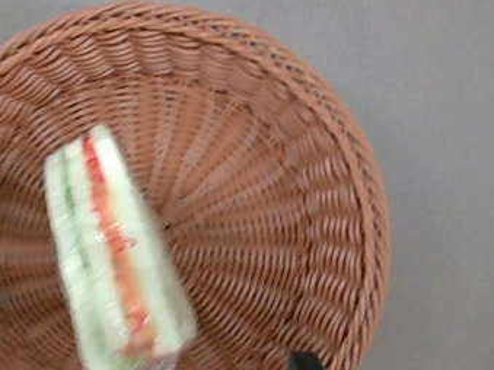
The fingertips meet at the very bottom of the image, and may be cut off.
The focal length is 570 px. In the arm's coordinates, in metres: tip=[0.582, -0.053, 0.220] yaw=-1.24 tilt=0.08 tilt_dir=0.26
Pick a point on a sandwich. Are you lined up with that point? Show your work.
Sandwich: pixel (112, 262)
Spot straight below the gripper: (140, 259)
Gap right in the picture ~ -0.014 m
Gap up in the picture ~ -0.001 m
Picture right, in the arm's axes = (cos(yaw), sin(yaw)) = (cos(-1.24), sin(-1.24)) = (0.325, -0.946)
Picture up, in the arm's axes = (-sin(yaw), cos(yaw)) = (0.946, 0.325)
Move = gap right * picture right + gap up * picture up = -0.014 * (0.325, -0.946) + (-0.001) * (0.946, 0.325) = (-0.005, 0.013) m
Goal = tip + move = (0.582, -0.053) + (-0.005, 0.013) = (0.577, -0.040) m
Length of the move = sqrt((-0.005)**2 + 0.013**2) = 0.014 m
Lined up (within 0.02 m)? 0.014 < 0.02, so yes
